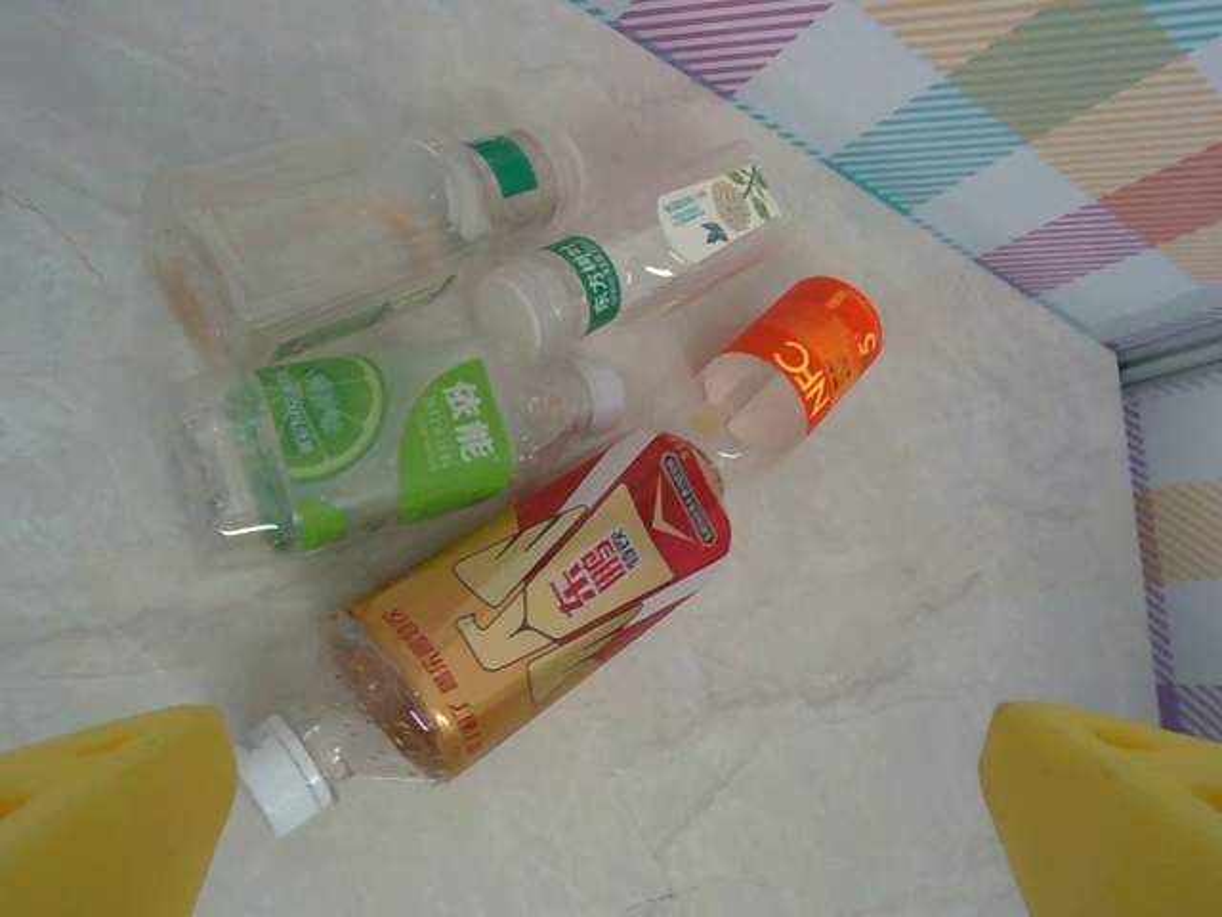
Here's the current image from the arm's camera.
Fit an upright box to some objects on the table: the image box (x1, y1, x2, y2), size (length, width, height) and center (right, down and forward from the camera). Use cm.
clear plastic bottle: [237, 277, 882, 835]; [32.2, 6.5, 6.5]; [0.6, 1.9, 30.2] cm
clear plastic bottle: [143, 128, 584, 367]; [15.4, 8.4, 5.1]; [-8.4, -9.2, 27.8] cm
clear plastic bottle: [470, 141, 790, 352]; [15.4, 5.2, 6.0]; [0.7, -8.3, 33.3] cm

